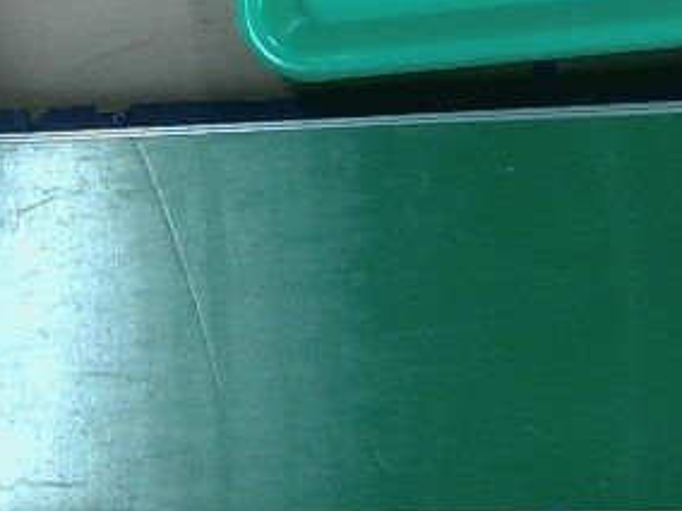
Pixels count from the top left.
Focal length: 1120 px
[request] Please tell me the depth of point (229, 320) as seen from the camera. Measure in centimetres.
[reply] roughly 41.7 cm
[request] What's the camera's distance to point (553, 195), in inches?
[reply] roughly 15.3 in
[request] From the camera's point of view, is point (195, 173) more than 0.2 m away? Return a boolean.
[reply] true
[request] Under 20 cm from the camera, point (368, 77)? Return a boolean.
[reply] false
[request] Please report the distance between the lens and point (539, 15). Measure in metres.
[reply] roughly 0.431 m
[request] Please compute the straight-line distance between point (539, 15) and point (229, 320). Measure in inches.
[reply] roughly 6.6 in
